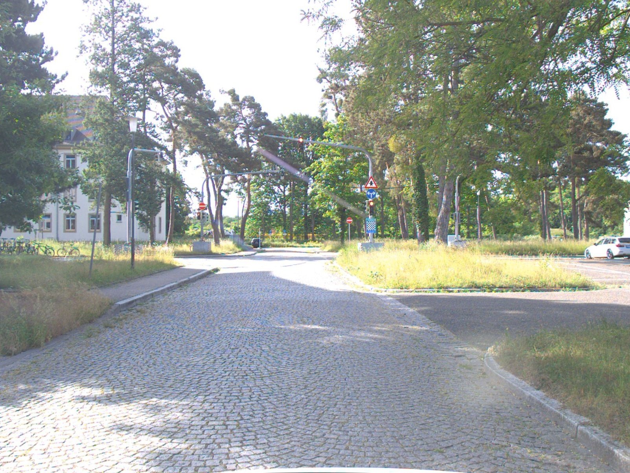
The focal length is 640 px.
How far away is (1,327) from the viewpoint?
9.70 meters

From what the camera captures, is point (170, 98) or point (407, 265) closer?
point (407, 265)

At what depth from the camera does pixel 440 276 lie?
19581mm

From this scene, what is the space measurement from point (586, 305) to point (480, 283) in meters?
5.13

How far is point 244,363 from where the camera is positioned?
7.75 meters

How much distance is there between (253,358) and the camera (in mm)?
8038

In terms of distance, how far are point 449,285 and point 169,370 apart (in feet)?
42.2

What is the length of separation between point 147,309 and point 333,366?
7494 millimetres

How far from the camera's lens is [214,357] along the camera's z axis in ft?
26.4

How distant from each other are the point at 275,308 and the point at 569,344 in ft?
22.8

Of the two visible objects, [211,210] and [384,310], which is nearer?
[384,310]

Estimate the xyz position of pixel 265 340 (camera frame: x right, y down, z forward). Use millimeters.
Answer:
(-732, 1457, 9328)

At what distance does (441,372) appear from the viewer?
24.8ft

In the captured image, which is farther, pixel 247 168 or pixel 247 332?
pixel 247 168

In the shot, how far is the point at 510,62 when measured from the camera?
6923 mm

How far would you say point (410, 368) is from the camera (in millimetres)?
7533

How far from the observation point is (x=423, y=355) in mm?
8492

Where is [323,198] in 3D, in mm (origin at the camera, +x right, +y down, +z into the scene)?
(944, -3991, 68938)

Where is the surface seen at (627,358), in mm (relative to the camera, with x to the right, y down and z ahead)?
(3206, 1195, 6531)

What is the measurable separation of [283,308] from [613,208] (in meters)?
6.74

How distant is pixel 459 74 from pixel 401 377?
460cm

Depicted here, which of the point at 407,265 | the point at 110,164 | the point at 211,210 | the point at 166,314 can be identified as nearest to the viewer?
the point at 166,314

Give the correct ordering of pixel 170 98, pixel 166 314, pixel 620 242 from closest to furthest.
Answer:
pixel 166 314, pixel 620 242, pixel 170 98
